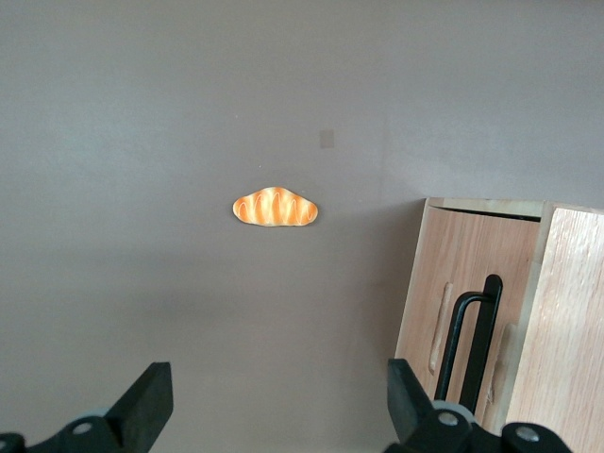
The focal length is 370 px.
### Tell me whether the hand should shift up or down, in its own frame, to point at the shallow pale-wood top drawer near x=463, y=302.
down

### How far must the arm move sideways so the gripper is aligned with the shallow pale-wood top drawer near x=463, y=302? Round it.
right 0.17 meters

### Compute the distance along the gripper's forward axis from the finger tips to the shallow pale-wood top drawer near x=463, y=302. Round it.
0.19 meters

